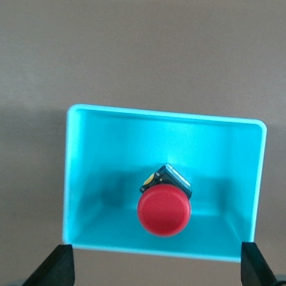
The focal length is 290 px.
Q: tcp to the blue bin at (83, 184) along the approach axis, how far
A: Close to 7.3 cm.
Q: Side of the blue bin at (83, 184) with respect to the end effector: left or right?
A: Going by the photo, left.
